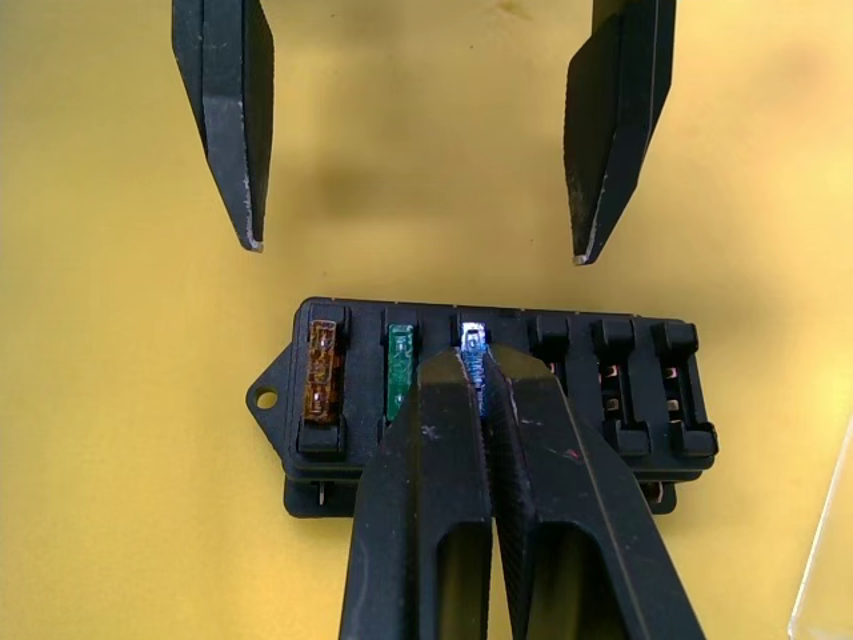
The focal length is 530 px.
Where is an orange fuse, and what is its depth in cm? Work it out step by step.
Location: (321, 375)
Endpoints: (320, 424), (327, 321)
Size in pixels = √((327 − 320)² + (424 − 321)²) = 103 px
Physical size ≈ 2.2 cm
Distance from the camera = focal length × physical size / size in pixels = 530 × 2.2 / 103 = 11.3 cm
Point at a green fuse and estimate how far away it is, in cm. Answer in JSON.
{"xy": [397, 375], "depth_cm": 11.2}
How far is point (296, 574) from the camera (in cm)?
11.1
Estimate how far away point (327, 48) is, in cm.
16.2
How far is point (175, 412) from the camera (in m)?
0.118
